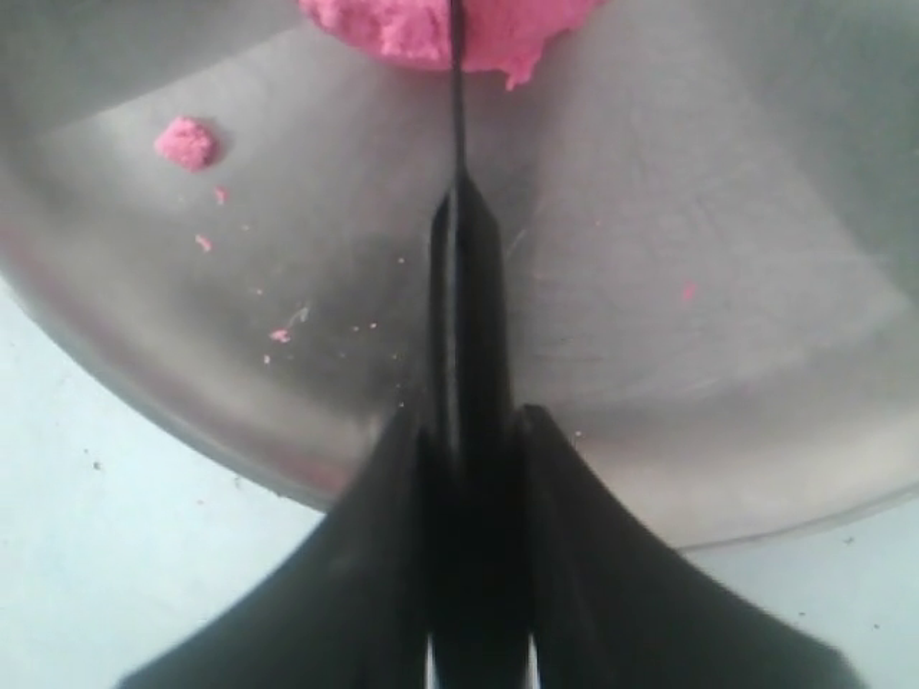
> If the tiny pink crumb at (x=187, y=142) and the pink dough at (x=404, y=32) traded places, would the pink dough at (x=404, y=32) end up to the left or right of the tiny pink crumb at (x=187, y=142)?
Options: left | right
left
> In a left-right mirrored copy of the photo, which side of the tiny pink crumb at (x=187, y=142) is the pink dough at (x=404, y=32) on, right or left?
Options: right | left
left
